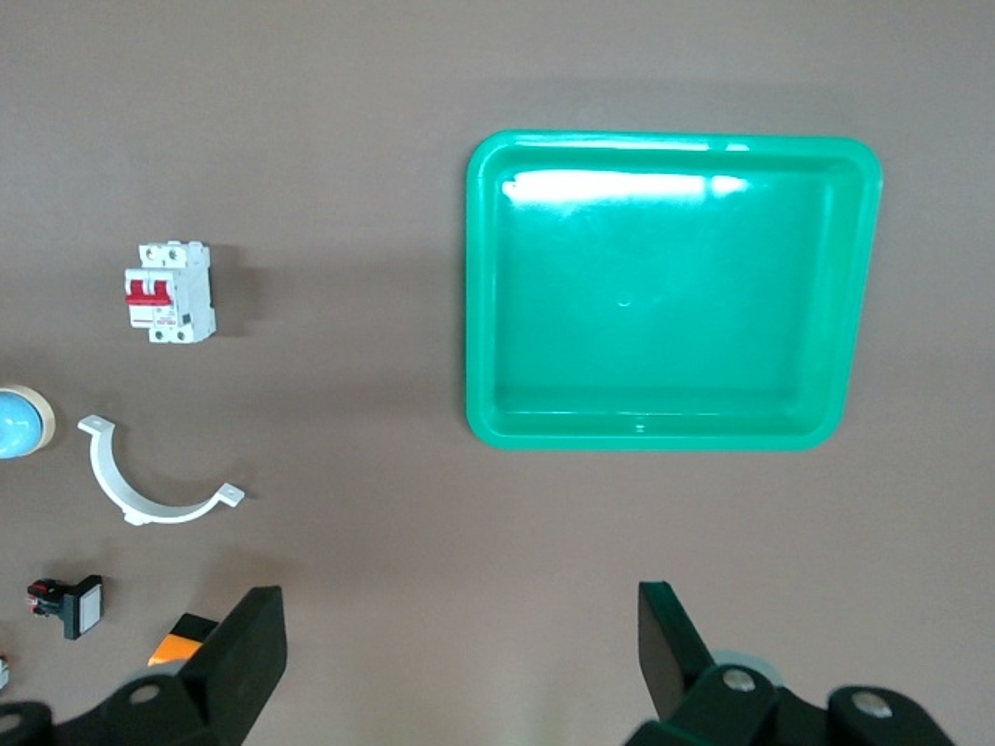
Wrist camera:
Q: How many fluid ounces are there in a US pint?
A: There are 16 US fluid ounces in a US pint.
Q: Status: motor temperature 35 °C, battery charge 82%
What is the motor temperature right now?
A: 35 °C
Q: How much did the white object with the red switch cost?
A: I can't tell from the photo.
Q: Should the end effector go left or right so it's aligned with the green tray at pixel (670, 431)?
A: Right
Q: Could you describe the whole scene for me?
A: The camera looks down on a plain grayish-brown surface with a shiny, empty green tray on the right. Scattered along the left are a white circuit breaker with a red switch, a curved white piece, a roll of tape with a blue center, and a small black part. Two black gripper fingers reach in from the bottom, with something orange and black partly hidden behind the left one.
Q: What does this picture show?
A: An empty green tray sits on a plain grayish-brown surface, with several small objects to its left and two black gripper fingers at the bottom edge.
